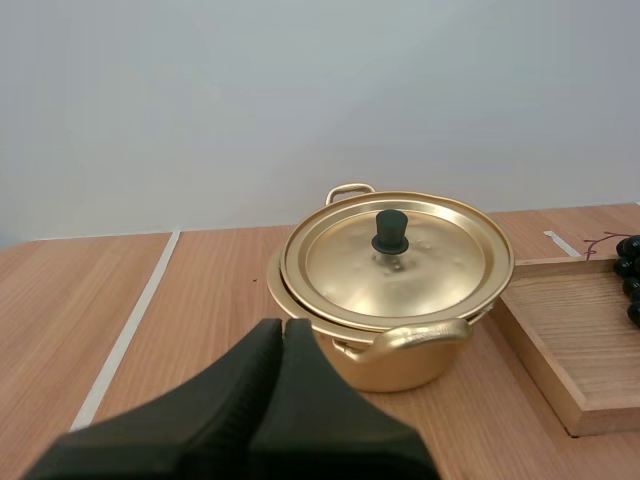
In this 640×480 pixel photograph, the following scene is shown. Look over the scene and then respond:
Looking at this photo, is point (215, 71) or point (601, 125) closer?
point (215, 71)

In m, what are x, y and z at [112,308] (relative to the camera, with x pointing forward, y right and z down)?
(0.360, -0.200, 0.065)

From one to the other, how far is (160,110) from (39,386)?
28.0 centimetres

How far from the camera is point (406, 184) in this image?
47.8 cm

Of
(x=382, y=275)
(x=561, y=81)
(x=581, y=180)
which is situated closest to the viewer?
(x=382, y=275)

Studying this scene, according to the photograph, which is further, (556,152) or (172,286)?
(556,152)

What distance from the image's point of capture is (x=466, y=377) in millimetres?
279

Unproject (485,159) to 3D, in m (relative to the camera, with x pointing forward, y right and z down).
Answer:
(0.469, 0.192, -0.096)

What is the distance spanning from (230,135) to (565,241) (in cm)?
39.5

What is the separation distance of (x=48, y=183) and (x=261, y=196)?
9.60 inches

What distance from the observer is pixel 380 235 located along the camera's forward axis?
280 millimetres

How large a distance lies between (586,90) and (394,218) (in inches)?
13.03

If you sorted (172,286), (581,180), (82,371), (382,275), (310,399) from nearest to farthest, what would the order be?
(310,399), (382,275), (82,371), (172,286), (581,180)

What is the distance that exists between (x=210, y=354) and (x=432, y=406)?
6.72 inches

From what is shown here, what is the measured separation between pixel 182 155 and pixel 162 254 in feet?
0.38

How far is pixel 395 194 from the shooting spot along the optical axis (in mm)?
358

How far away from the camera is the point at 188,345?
0.32 meters

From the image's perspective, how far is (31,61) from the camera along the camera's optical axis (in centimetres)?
38.0

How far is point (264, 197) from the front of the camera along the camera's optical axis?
1.549 ft

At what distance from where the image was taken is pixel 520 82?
427 mm

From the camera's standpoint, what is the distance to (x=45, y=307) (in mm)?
364

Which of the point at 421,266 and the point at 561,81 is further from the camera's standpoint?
the point at 561,81

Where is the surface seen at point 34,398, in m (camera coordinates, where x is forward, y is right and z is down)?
(0.274, -0.209, 0.114)
